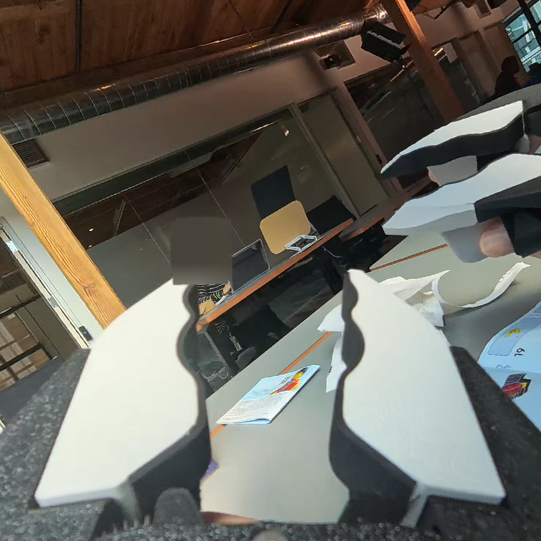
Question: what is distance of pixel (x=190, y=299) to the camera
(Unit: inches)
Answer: Looks like 4.4 in.

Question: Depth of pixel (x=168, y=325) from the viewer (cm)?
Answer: 9.6 cm, roughly.

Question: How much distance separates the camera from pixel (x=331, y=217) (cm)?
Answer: Depth: 386.3 cm.

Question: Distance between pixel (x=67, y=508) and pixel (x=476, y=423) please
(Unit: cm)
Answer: Straight line: 7.4 cm.

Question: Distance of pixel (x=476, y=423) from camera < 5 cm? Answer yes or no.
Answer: No

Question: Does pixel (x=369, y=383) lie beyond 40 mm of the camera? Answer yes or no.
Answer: Yes

